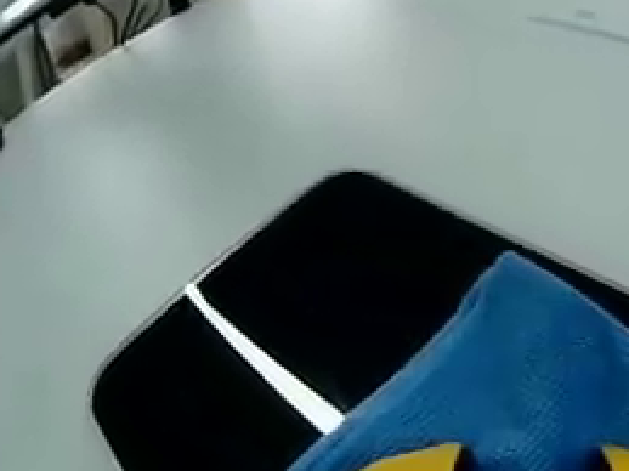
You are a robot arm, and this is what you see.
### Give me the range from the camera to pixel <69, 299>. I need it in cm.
25.4

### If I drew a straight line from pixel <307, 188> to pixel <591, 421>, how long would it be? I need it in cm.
18.0

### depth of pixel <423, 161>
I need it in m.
0.245

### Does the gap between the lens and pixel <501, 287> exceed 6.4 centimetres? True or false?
True

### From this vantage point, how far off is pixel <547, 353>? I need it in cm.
12.1

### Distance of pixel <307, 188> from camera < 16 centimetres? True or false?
False

